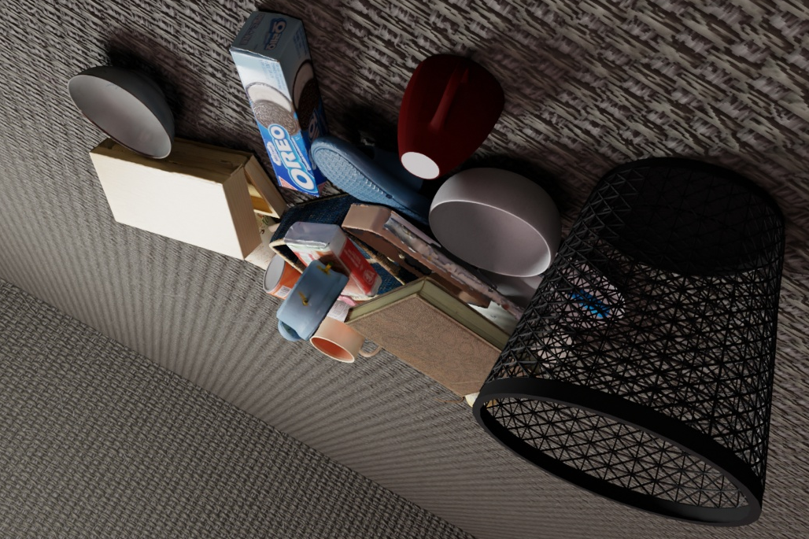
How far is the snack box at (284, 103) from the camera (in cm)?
76.0
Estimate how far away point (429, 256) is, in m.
0.79
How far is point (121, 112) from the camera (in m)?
0.88
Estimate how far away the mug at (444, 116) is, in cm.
62.3
